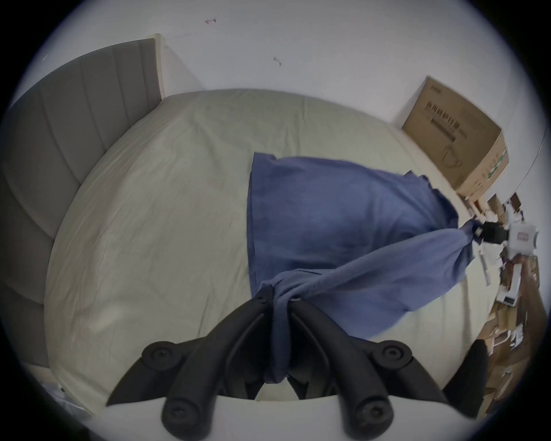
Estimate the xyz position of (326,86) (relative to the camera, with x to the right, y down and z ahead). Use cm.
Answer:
(26.5, -70.0, 63.5)

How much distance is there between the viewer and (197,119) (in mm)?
378

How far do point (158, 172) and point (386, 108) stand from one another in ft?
3.879

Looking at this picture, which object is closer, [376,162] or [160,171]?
[160,171]

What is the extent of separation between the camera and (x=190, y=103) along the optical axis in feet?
1.538

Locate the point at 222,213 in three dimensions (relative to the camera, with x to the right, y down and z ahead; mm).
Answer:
(-75, -11, 222)

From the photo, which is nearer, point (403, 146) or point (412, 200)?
point (412, 200)

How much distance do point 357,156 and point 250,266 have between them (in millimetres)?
375

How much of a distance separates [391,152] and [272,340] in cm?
63.7

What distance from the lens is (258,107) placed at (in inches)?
18.36

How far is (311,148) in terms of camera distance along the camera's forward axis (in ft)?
1.146

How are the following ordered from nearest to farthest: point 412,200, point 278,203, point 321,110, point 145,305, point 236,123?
point 145,305 < point 278,203 < point 412,200 < point 236,123 < point 321,110

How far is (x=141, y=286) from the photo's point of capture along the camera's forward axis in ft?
0.486

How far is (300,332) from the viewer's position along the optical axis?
7.2cm

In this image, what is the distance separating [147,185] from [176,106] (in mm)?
475

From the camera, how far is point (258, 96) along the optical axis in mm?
549

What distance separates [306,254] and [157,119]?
613 millimetres

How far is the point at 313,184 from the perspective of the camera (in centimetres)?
27.2

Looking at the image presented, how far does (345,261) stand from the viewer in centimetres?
19.9

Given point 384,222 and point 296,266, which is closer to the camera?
point 296,266

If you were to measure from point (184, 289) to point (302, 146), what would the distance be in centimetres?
35.6

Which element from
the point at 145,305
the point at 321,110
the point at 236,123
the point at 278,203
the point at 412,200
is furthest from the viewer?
the point at 321,110

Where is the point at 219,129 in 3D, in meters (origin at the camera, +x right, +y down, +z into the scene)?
(-0.140, -0.227, 0.350)
